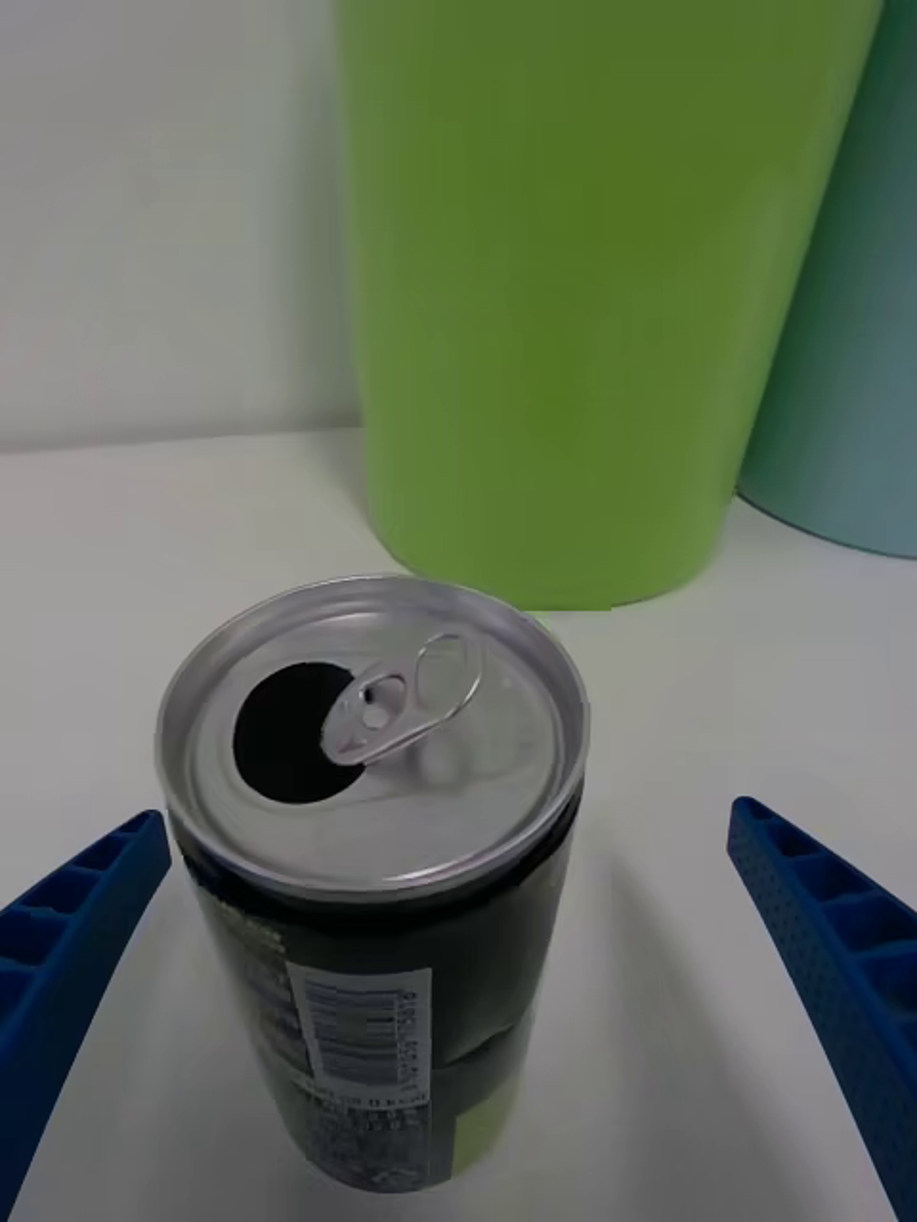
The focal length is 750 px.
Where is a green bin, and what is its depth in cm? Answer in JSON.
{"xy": [572, 287], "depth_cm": 20.6}
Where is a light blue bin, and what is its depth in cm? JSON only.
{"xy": [849, 384], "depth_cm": 28.4}
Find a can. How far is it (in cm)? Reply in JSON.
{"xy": [373, 869], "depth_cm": 7.8}
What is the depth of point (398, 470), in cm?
27.2
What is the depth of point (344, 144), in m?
0.225
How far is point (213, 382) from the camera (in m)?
0.371
